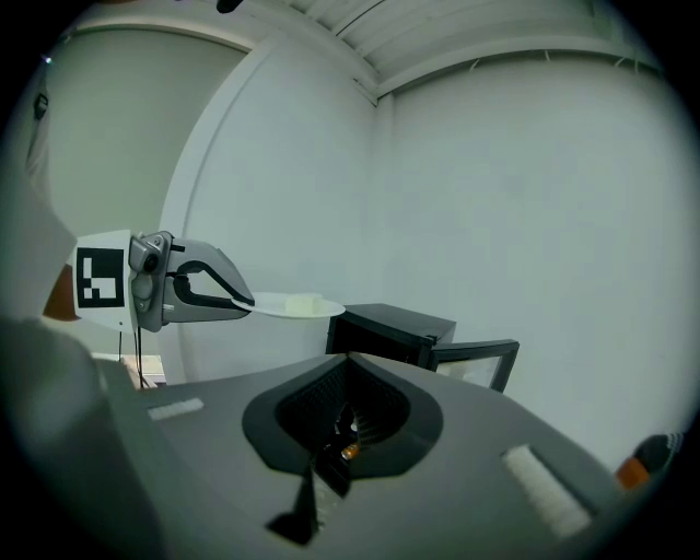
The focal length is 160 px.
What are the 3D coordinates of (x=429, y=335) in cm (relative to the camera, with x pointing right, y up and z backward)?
(19.7, -15.1, -38.2)

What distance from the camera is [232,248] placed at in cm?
58.3

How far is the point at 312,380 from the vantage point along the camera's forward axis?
2.78 inches

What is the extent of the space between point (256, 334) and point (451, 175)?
1267mm

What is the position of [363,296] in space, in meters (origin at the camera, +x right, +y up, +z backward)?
(0.078, -0.132, -1.018)

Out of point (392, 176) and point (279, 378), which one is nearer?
point (279, 378)

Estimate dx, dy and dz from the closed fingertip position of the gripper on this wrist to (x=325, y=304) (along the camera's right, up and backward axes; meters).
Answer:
(-0.028, 0.014, -0.114)

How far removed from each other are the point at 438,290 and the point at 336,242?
1.955ft

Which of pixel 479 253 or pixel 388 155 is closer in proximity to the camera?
pixel 479 253

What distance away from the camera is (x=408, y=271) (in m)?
0.870

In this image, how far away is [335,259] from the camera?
36.34 inches

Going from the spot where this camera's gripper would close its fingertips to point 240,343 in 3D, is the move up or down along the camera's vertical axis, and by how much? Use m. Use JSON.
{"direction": "down", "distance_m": 0.250}

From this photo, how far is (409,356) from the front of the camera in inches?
17.52

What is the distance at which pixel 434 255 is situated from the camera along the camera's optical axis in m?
0.786

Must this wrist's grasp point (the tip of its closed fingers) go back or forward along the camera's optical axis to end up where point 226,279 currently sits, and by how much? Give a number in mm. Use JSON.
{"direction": "forward", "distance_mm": 50}

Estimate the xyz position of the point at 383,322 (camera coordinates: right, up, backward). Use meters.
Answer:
(0.101, -0.146, -0.502)

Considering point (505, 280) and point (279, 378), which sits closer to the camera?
point (279, 378)

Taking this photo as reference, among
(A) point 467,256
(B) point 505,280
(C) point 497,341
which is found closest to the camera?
(C) point 497,341

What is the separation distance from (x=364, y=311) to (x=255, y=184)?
0.712 meters

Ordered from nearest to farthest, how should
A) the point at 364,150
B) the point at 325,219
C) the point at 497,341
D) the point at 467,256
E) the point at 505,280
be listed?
the point at 497,341, the point at 505,280, the point at 467,256, the point at 325,219, the point at 364,150

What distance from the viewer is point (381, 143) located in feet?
3.310

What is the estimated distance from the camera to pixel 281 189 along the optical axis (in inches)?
27.08

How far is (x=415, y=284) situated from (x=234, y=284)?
82.7cm

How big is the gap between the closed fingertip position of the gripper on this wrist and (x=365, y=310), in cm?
57.0

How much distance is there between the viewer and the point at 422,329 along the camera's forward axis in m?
0.474

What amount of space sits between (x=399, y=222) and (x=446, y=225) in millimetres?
268

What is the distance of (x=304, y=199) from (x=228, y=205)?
1.171 feet
